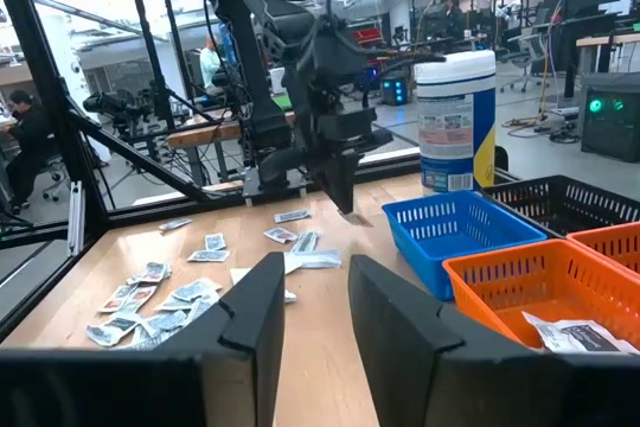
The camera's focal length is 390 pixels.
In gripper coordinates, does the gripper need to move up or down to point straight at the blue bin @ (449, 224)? Down
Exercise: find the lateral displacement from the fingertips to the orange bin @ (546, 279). Right: 23.5 cm
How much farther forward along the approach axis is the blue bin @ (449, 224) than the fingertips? About 36.6 cm
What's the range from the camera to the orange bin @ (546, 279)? About 35.5 cm
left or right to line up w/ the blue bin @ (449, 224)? Right
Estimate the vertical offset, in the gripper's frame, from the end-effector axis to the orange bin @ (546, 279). Down: 12.5 cm
